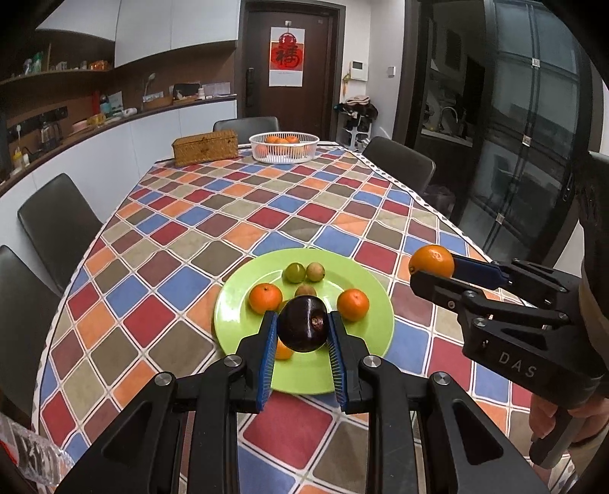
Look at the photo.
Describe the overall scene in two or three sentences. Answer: A black gripper holds a dark, round fruit above a plate of fruit on a table covered in a colourful checkered pattern. A second gripper on the right holds an orange fruit, with a person's hand visible near its handle. Chairs surround the table, and a counter, cabinets and a dark door are in the background.
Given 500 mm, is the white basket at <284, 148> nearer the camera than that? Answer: Nope
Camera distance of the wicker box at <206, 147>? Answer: 750 mm
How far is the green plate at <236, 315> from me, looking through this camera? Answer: 268 mm
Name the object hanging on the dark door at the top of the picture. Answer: It is a white sheet with a red and black Chinese character design.
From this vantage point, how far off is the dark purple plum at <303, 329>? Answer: 107 mm
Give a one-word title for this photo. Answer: Fruit
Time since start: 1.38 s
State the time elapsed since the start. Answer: 1.38 seconds
